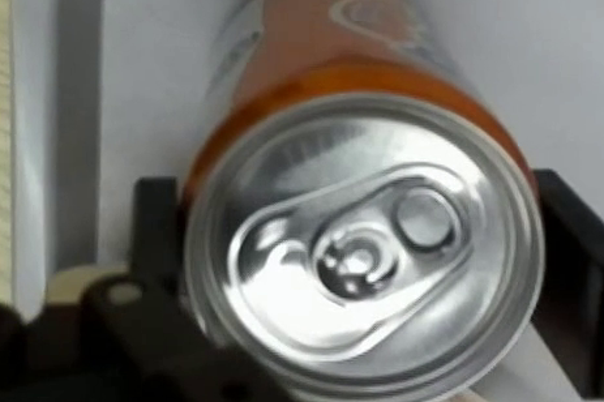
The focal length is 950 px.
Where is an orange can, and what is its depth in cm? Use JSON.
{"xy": [363, 251], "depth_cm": 14.5}
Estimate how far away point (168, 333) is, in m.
0.111
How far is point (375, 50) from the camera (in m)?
0.154
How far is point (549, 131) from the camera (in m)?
0.242
